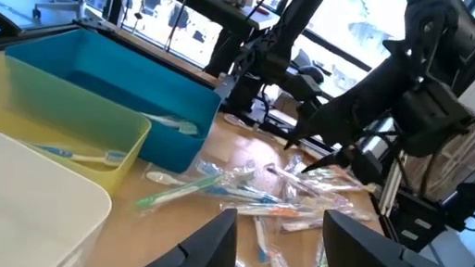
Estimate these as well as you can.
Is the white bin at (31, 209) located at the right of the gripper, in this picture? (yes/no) no
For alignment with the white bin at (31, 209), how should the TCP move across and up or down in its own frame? left by 199 mm; down by 63 mm
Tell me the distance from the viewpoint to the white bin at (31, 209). about 255 mm
